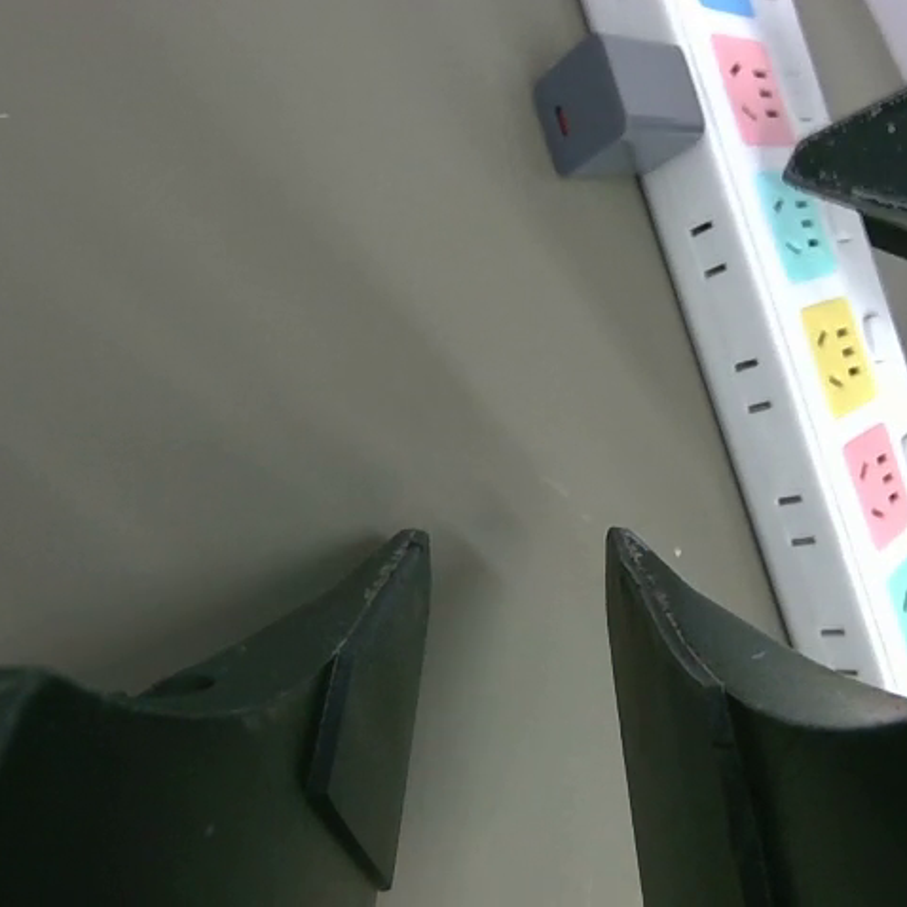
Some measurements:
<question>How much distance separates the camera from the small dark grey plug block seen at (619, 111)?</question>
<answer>Depth: 18.3 cm.</answer>
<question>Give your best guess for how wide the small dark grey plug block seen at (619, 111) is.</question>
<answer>Approximately 4.2 cm.</answer>
